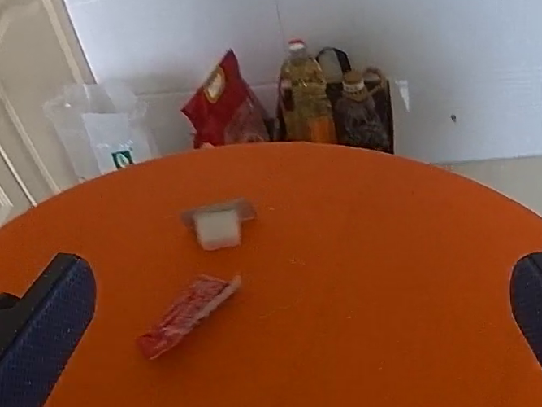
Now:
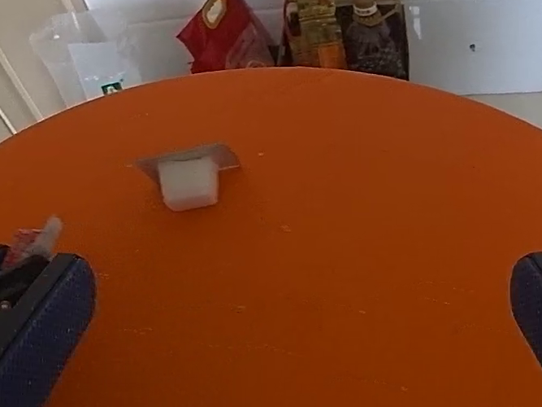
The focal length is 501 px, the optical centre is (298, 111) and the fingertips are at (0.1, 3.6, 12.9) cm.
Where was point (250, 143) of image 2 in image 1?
[261, 202]
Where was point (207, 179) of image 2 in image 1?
[230, 228]
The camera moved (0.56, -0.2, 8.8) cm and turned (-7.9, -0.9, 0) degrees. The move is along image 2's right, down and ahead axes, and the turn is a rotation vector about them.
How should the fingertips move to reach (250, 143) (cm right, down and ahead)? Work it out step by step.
In image 1: (261, 202)
Lens distortion: small
Without the rotation = (261, 202) rotated by (7.9, 0.9, 0) degrees = (269, 132)
Disparity in x = 269 - 250 = 19 px
Pixels from centre = 269 - 298 = -29 px
Depth = (focal length * move right - pixels from centre * move ahead) / disparity = (501 * 0.56 - (-29) * 8.8) / 19 = (280.56 - (-255.2)) / 19 = 535.76 / 19 = 28.2 cm
Right of the camera = (x - centre x) * depth / focal length = (250 - 298) * 28.2 / 501 = -2.7 cm
Down from the camera = (y - centre y) * depth / focal length = (143 - 111) * 28.2 / 501 = 1.8 cm
Offset = (right, down, depth) - fingertips = (-2.7, 1.8, 28.2) - (0.1, 3.6, 12.9) = (-2.8, -1.8, 15.3) cm
Would the fingertips close on that exact spot? no
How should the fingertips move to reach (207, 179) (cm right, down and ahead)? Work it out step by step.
In image 1: (230, 228)
Lens distortion: small
Without the rotation = (230, 228) rotated by (7.9, 0.9, 0) degrees = (239, 157)
Disparity in x = 239 - 207 = 32 px
Pixels from centre = 239 - 298 = -59 px
Depth = (focal length * move right - pixels from centre * move ahead) / disparity = (501 * 0.56 - (-59) * 8.8) / 32 = (280.56 - (-519.2)) / 32 = 799.76 / 32 = 25.0 cm
Right of the camera = (x - centre x) * depth / focal length = (207 - 298) * 25.0 / 501 = -4.5 cm
Down from the camera = (y - centre y) * depth / focal length = (179 - 111) * 25.0 / 501 = 3.4 cm
Offset = (right, down, depth) - fingertips = (-4.5, 3.4, 25.0) - (0.1, 3.6, 12.9) = (-4.6, -0.2, 12.1) cm
Would the fingertips close on that exact spot? no
